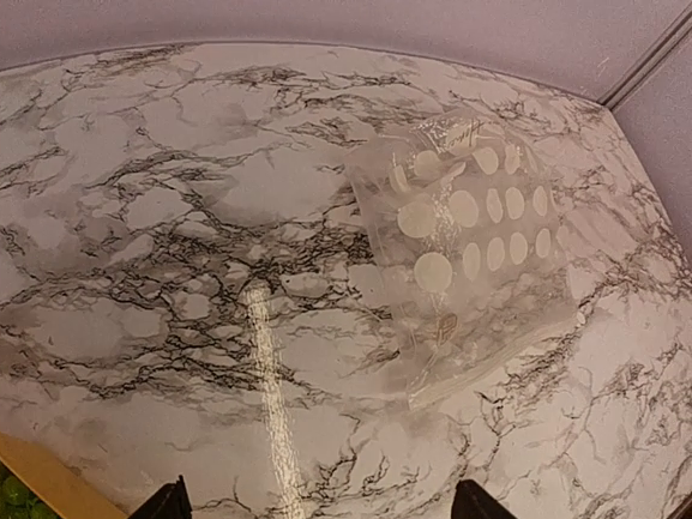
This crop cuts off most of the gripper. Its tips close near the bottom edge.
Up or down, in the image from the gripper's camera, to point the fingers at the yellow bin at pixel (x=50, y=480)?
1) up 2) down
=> 2)
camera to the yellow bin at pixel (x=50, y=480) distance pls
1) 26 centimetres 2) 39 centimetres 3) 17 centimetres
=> 3)
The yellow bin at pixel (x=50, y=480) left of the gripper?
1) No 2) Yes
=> 2)
